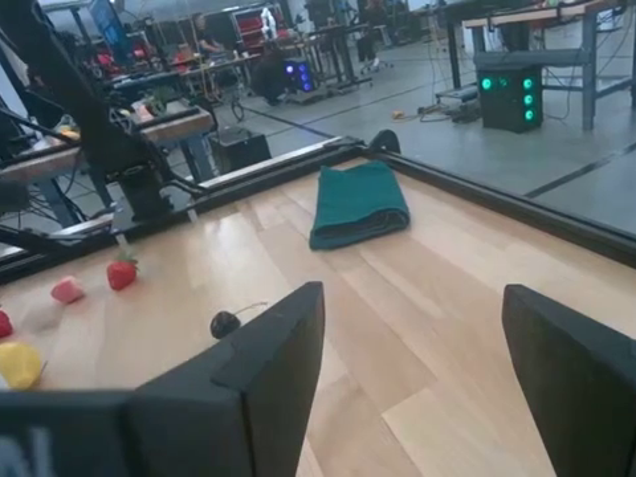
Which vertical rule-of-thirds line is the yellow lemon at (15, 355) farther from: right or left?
right
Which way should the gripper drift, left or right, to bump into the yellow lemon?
left
